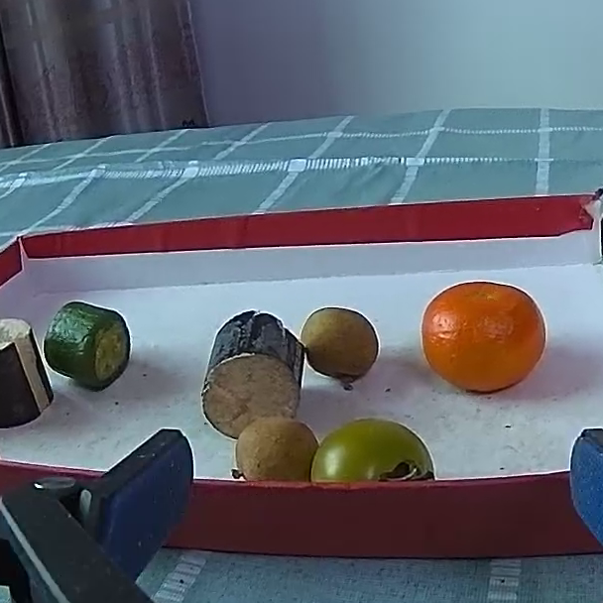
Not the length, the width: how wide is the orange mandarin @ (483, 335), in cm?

4.5 cm.

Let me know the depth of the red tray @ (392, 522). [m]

0.187 m.

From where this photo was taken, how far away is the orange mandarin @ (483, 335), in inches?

10.1 in.

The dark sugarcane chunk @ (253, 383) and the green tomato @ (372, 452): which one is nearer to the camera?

The green tomato.

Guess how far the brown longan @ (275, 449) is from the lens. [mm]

217 mm.

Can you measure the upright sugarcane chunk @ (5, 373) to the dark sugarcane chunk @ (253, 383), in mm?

105 mm.

